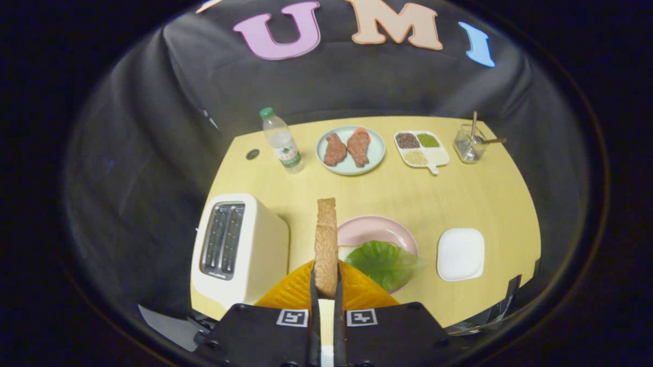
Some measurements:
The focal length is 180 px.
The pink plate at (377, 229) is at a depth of 370 millimetres.
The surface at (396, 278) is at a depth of 285 millimetres.
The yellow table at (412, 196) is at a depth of 418 millimetres.
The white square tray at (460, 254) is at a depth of 290 millimetres.
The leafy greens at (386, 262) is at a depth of 308 millimetres.
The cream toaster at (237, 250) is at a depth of 222 millimetres.
